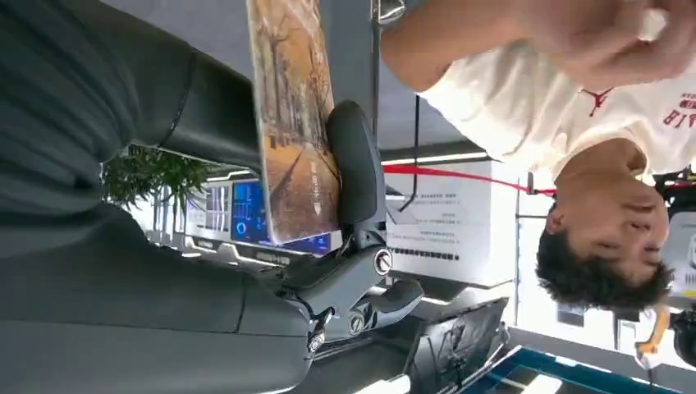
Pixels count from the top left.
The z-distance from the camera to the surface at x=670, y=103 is 67 cm.
